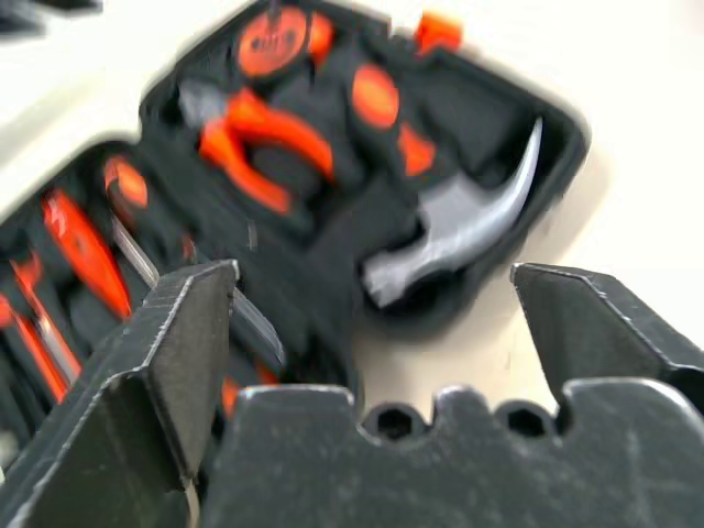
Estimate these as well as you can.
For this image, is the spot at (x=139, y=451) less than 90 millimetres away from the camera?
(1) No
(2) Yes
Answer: 2
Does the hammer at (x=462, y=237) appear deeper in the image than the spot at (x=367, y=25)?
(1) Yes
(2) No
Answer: 2
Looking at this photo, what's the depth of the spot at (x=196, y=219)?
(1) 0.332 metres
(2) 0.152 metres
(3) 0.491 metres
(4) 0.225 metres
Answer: 4
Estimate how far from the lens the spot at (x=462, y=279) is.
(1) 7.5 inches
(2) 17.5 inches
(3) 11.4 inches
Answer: 1
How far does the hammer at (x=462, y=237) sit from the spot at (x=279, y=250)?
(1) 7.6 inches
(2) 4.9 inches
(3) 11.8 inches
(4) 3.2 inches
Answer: 4
